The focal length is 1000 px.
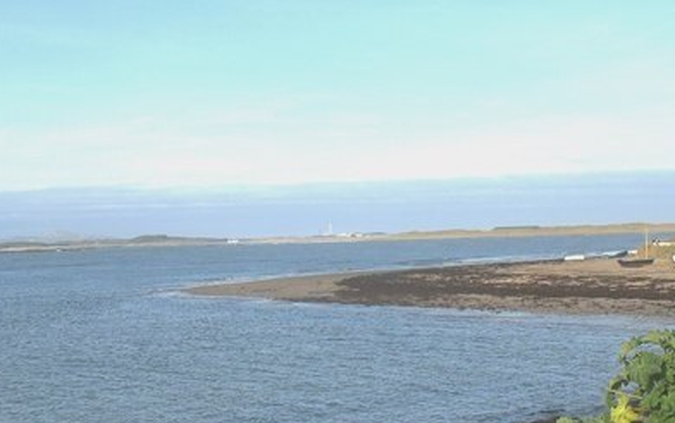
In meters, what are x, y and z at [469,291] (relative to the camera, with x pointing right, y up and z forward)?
(8.21, -4.99, 61.69)

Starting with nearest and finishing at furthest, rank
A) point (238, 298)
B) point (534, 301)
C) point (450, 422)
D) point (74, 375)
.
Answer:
point (450, 422)
point (74, 375)
point (534, 301)
point (238, 298)

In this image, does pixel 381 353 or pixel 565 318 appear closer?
pixel 381 353

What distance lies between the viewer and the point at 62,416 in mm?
24095

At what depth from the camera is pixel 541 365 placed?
29.2 metres

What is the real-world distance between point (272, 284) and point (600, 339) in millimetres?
45587

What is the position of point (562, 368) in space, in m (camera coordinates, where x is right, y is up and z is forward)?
(6.46, -4.53, 28.33)

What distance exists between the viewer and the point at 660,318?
40541 mm

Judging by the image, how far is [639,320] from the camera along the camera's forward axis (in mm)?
40650

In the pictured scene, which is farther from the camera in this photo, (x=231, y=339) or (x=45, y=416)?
(x=231, y=339)

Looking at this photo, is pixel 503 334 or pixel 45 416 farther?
pixel 503 334

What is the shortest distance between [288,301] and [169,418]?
1513 inches

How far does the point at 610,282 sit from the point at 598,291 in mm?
5400

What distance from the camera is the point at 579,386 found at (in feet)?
83.1

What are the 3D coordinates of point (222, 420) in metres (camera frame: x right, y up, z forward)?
(-2.63, -4.80, 22.70)

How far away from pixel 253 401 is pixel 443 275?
2154 inches

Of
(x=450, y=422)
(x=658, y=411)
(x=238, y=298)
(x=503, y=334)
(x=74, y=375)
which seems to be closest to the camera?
(x=658, y=411)

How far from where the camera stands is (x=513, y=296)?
5578cm

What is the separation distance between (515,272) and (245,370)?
49.2 m

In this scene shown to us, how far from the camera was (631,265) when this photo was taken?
235 feet

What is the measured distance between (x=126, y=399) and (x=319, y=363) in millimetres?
7346

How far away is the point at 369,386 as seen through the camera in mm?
27080

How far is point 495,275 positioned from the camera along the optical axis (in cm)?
7448
